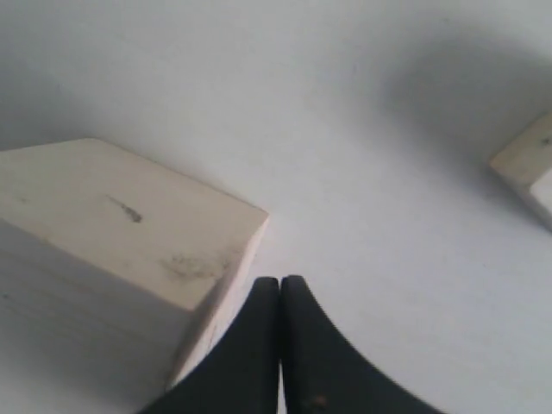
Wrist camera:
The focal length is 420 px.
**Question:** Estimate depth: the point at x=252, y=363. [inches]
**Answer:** Approx. 3.0 inches

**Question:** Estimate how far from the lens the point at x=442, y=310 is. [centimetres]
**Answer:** Approx. 16.3 centimetres

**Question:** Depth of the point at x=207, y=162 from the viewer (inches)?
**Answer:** Approx. 6.7 inches

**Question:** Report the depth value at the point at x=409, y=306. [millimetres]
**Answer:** Approx. 165 millimetres

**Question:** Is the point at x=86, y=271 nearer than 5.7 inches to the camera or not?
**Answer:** Yep

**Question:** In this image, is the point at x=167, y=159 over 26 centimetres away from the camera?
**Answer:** Nope

